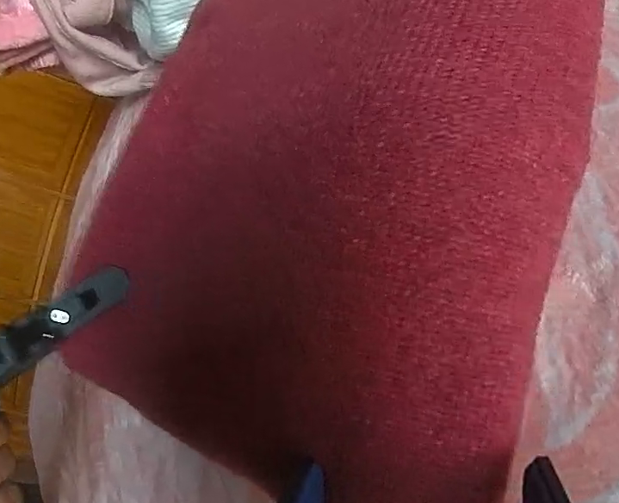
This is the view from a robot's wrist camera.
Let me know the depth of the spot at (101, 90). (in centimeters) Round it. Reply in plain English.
Relative to the camera, the spot at (101, 90) sits at a depth of 61cm.
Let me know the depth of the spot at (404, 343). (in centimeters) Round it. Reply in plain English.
Relative to the camera, the spot at (404, 343) sits at a depth of 14cm.
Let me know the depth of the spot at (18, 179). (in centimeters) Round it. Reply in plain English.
Relative to the camera, the spot at (18, 179) sits at a depth of 166cm.
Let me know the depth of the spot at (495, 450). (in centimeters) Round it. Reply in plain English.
Relative to the camera, the spot at (495, 450) sits at a depth of 12cm.
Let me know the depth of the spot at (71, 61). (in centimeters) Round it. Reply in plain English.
Relative to the camera, the spot at (71, 61) sits at a depth of 57cm.
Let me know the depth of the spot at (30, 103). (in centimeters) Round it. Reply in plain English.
Relative to the camera, the spot at (30, 103) sits at a depth of 164cm.
